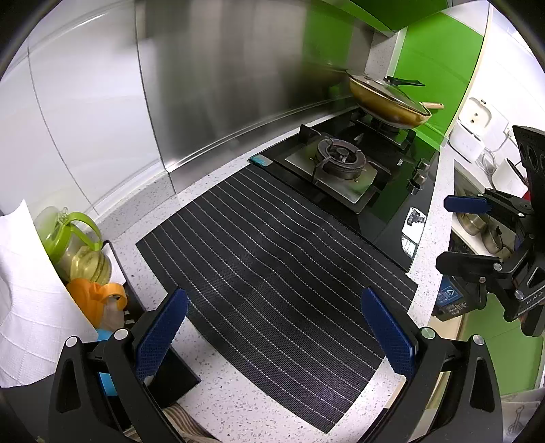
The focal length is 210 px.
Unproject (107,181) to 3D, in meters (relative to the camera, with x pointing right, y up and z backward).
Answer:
(-0.276, 0.082, -0.258)

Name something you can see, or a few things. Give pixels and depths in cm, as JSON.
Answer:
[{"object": "speckled white desk", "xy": [238, 402], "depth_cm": 20.3}, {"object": "gold pan", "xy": [388, 102], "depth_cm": 46.5}, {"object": "dark striped mat", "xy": [273, 283], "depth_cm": 30.6}]

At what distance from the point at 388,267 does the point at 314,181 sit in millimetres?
224

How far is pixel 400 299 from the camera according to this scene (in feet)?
0.99

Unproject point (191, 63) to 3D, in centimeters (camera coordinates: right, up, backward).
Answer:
(-13.5, 27.1, -24.0)

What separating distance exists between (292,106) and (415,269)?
505 millimetres

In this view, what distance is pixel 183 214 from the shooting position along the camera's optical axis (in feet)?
1.20

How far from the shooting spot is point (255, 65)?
331mm

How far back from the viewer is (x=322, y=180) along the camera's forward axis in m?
0.43

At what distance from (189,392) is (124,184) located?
1.129 feet

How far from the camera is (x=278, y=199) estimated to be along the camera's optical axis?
0.40 meters

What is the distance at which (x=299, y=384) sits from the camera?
22.4cm

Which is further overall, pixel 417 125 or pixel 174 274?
pixel 417 125

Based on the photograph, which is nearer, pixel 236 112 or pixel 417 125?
pixel 236 112

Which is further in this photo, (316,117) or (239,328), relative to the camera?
(316,117)

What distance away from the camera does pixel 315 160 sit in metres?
0.47

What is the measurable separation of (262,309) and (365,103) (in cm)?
65.8

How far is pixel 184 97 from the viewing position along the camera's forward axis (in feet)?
0.92
